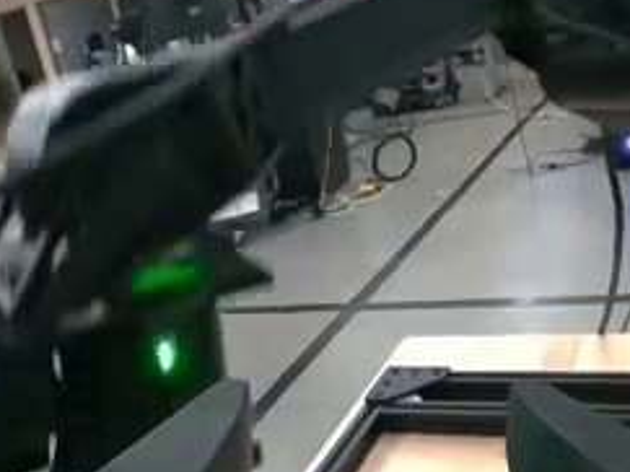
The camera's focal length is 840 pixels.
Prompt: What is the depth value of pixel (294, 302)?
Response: It's roughly 3.434 m from the lens.

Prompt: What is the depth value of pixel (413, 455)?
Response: It's roughly 0.659 m from the lens.

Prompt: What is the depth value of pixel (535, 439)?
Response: It's roughly 0.095 m from the lens.

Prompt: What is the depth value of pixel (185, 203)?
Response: It's roughly 0.265 m from the lens.

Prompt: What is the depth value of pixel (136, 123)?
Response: It's roughly 0.253 m from the lens.

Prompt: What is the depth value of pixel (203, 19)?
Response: It's roughly 4.266 m from the lens.

